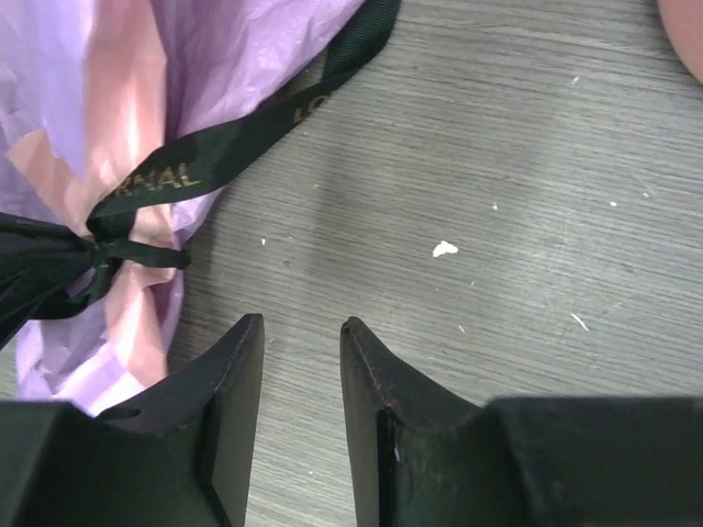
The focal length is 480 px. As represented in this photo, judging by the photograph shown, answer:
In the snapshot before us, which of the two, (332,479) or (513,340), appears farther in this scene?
(332,479)

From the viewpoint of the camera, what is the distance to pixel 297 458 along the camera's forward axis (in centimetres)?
24.7

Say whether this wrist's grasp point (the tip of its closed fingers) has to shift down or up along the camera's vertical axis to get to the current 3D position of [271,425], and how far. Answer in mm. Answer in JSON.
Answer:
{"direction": "down", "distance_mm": 65}

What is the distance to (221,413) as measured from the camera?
75mm

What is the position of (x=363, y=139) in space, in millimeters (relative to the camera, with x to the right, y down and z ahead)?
(5, -53, 207)

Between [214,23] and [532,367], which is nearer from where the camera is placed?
[214,23]

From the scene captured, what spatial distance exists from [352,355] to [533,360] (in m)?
0.136

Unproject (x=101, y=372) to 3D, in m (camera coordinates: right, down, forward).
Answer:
(-0.103, 0.045, 0.186)

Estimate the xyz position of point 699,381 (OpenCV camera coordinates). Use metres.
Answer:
(0.145, 0.049, 0.210)

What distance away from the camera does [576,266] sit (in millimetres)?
207

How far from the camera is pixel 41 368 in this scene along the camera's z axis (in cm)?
19.5

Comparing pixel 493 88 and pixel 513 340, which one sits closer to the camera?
pixel 493 88

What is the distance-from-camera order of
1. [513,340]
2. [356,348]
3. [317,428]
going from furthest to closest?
1. [317,428]
2. [513,340]
3. [356,348]

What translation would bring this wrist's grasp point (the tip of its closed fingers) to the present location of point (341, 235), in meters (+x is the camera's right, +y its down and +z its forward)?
(0.012, -0.033, 0.069)

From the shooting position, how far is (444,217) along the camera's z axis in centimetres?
21.0

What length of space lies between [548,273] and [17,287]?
0.214 meters

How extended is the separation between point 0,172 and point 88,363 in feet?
0.370

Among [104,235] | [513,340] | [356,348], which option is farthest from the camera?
[513,340]

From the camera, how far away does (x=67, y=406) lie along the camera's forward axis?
0.034m

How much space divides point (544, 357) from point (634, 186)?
0.079 metres

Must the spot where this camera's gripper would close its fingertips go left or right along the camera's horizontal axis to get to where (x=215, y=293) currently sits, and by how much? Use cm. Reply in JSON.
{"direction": "left", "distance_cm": 5.1}

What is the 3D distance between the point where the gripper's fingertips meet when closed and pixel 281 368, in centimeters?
9.6

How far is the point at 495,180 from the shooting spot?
0.667ft

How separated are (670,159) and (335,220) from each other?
0.133 m

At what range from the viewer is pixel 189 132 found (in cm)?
19.4

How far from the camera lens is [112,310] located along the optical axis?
0.187 meters

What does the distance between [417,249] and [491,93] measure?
0.070 meters
